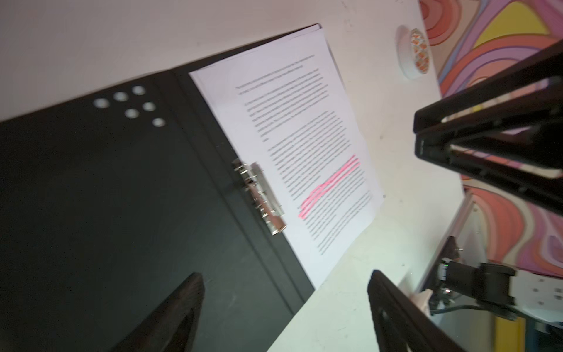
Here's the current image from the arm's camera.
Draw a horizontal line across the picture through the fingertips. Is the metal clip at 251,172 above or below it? Above
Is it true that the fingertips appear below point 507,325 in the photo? No
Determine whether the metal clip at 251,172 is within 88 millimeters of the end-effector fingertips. No
